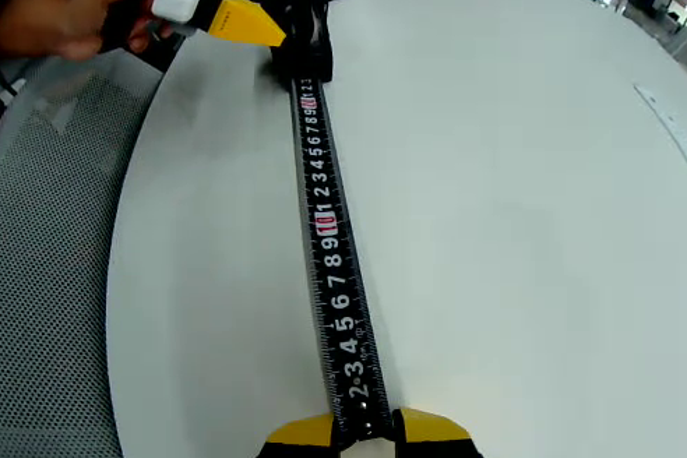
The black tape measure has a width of 23 mm.
